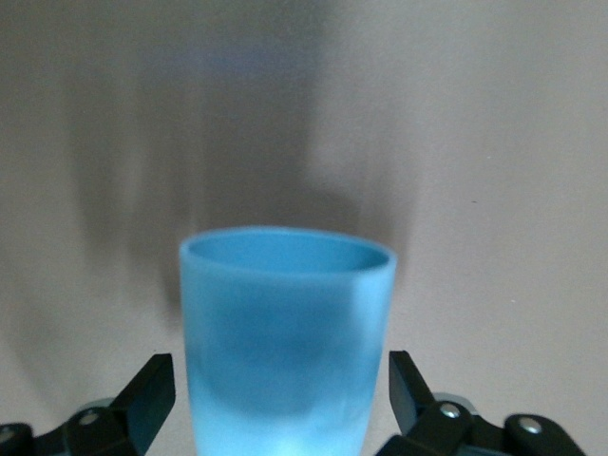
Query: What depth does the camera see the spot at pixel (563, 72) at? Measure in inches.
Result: 6.9 inches
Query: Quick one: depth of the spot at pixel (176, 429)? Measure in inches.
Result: 7.4 inches
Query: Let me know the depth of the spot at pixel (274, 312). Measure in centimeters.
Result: 11.6 centimeters
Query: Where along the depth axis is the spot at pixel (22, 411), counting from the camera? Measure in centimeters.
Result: 17.8 centimeters
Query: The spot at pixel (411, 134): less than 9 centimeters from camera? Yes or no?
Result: No
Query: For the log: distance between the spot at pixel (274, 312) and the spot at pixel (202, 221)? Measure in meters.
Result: 0.077 meters
